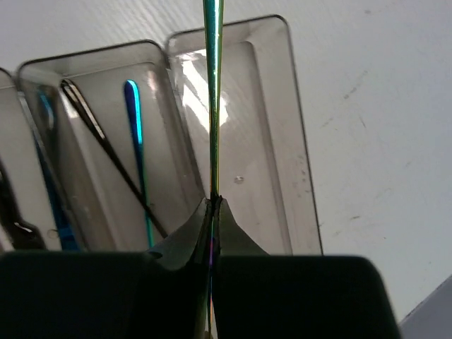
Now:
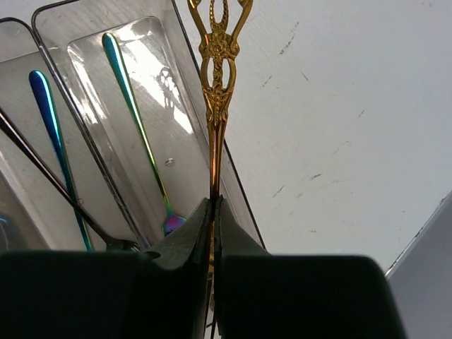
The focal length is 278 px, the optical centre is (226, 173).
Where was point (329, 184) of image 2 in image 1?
[365, 227]
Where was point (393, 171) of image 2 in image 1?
[427, 223]
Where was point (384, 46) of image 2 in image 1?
[441, 104]
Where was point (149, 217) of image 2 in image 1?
hidden
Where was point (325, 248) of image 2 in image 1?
hidden
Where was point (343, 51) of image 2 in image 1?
[402, 103]
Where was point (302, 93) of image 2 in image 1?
[357, 138]
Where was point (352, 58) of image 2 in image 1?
[409, 111]
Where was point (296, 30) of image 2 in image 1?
[364, 78]
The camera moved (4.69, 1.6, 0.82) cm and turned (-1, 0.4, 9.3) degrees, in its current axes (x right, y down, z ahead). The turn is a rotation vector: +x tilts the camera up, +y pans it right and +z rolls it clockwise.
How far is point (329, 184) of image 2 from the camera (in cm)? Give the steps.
In image 1: (365, 227)
Lens distortion: small
Corrected for the turn = (365, 227) rotated by (1, -0.4, -9.3) degrees = (369, 199)
Shift in x = 369 - 329 = 40 px
Pixels from centre = 369 - 226 = 143 px
Depth = (focal length * move right - pixels from centre * move ahead) / shift = (278 * 4.69 - 143 * 0.82) / 40 = (1303.82 - 117.26) / 40 = 1186.56 / 40 = 29.7 cm
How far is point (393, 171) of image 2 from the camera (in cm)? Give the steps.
In image 1: (427, 223)
Lens distortion: small
Corrected for the turn = (427, 223) rotated by (1, -0.4, -9.3) degrees = (429, 185)
Shift in x = 429 - 393 = 36 px
Pixels from centre = 429 - 226 = 203 px
Depth = (focal length * move right - pixels from centre * move ahead) / shift = (278 * 4.69 - 203 * 0.82) / 36 = (1303.82 - 166.46) / 36 = 1137.36 / 36 = 31.6 cm
